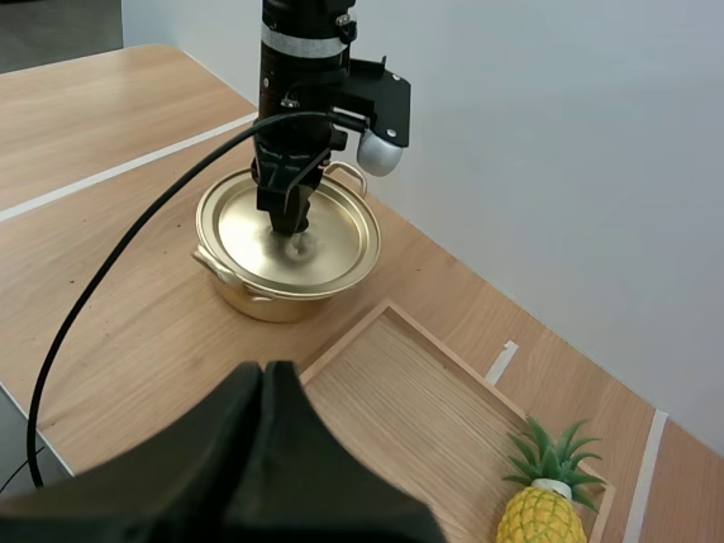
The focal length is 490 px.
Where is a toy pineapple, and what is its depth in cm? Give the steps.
Location: (541, 518)
Opposite edges: (505, 478), (582, 489)
Size in the image = sqrt((582 - 505)**2 + (489 - 478)**2) = 78 px
True size ~ 5.9 cm
Depth = focal length * true size / size in the image = 490 * 5.9 / 78 = 37.1 cm
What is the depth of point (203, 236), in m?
0.420
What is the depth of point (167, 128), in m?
0.623
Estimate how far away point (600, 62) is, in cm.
41.8
